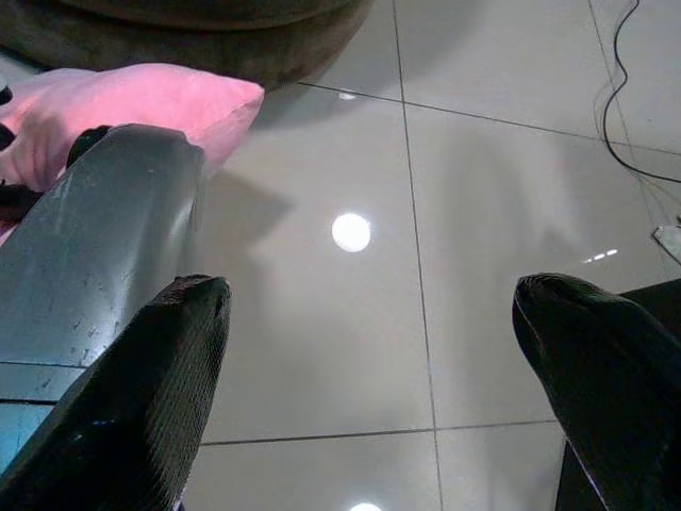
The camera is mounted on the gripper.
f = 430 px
range pixel <350, 331> to pixel <288, 402> (centimeters): 12.8
spatial distance pixel <581, 438> to pixel <299, 401> (centimeters): 51.4
pixel <288, 402> observed depth (centimeters): 55.3
farther from camera (pixel <330, 146> vs pixel <196, 421>): pixel <330, 146>
pixel <299, 401> distance from viewpoint (centimeters): 55.9
pixel <350, 331> depth (centimeters): 61.3
pixel <437, 268> distance from lens (centimeters): 70.0
